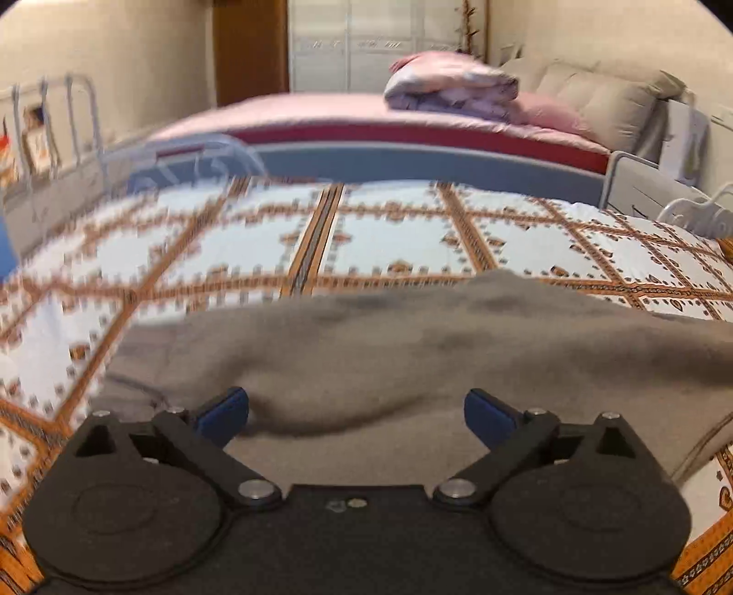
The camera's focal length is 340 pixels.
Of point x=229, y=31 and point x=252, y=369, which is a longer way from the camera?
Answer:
Point x=229, y=31
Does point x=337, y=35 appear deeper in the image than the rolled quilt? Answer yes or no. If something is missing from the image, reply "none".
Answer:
Yes
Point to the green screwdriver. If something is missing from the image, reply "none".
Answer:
none
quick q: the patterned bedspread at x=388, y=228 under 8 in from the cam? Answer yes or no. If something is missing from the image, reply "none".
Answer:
No
